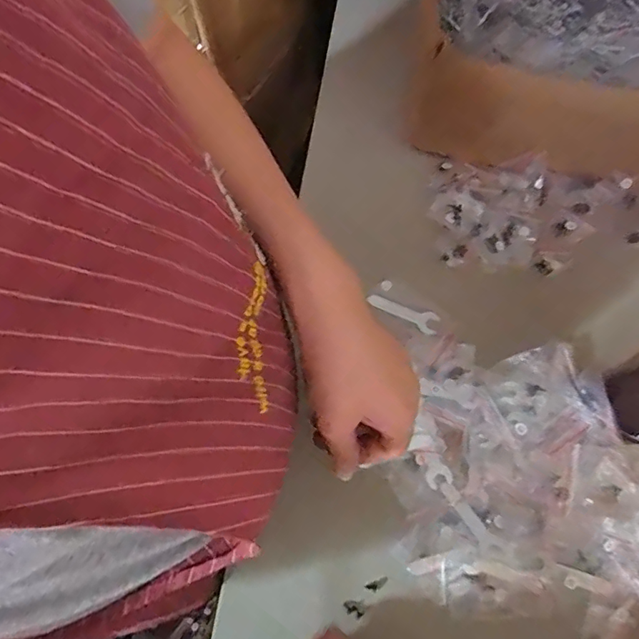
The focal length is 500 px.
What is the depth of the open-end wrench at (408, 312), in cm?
47.7
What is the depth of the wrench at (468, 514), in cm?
41.6
